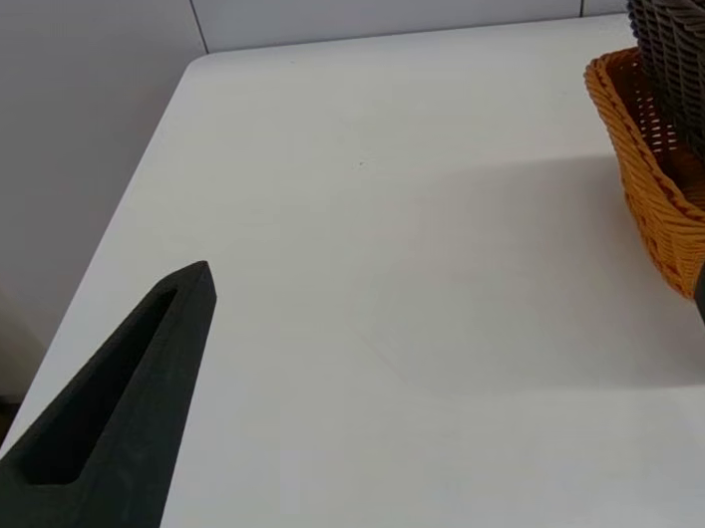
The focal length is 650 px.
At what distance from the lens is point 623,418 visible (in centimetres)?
31.6

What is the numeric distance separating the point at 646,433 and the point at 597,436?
25 millimetres

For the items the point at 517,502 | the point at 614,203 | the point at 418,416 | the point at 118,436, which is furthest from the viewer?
the point at 614,203

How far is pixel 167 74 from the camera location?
0.697m

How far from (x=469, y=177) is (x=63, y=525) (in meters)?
0.447

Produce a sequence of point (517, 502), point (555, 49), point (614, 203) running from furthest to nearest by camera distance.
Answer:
1. point (555, 49)
2. point (614, 203)
3. point (517, 502)

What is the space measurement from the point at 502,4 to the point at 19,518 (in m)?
0.676

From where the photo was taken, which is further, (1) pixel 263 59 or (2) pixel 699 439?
(1) pixel 263 59

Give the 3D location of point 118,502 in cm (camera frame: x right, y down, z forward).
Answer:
(-2.8, 2.8, 7.7)

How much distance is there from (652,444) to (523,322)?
0.103 m

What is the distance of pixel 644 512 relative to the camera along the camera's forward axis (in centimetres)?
27.8

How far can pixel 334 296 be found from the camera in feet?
1.350

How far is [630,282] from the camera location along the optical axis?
38.6 centimetres

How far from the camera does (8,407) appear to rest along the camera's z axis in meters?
1.134

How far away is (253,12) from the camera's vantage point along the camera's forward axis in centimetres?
66.4

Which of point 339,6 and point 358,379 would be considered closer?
point 358,379

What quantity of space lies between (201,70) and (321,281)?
14.00 inches

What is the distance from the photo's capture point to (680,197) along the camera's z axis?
0.321 meters

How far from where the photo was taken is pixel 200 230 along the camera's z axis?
482mm

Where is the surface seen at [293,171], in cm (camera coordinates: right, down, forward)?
(-4.5, -7.2, 52.4)

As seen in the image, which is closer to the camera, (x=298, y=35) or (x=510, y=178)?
(x=510, y=178)

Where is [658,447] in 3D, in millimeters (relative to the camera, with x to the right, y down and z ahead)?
(152, 91, 301)

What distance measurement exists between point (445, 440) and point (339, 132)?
1.044 feet
